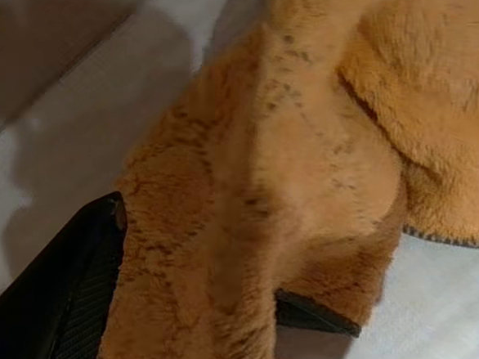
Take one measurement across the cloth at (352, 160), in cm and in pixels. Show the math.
Physical span ≈ 10.7 cm
Endpoints: (213, 57), (468, 246)
Span in pixels = sqrt((468 - 213)^2 + (246 - 57)^2) = 317 px
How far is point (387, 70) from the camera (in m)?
0.148
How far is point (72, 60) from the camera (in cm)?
18.3
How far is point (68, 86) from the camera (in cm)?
18.6
